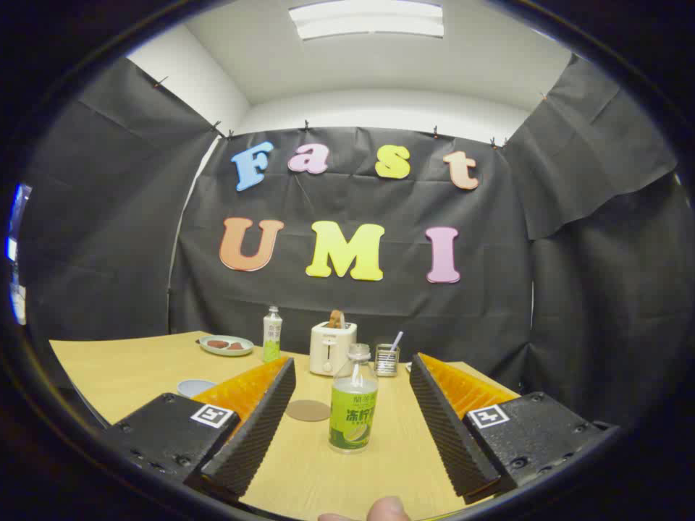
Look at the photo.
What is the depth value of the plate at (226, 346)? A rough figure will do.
Its depth is about 0.68 meters.
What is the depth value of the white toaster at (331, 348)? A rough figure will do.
Its depth is about 0.58 meters.
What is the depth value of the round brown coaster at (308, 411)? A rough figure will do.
Its depth is about 0.35 meters.
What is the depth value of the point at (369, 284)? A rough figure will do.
Its depth is about 0.94 meters.
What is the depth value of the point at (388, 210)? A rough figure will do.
Its depth is about 1.02 meters.
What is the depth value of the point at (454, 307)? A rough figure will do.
Its depth is about 0.86 meters.
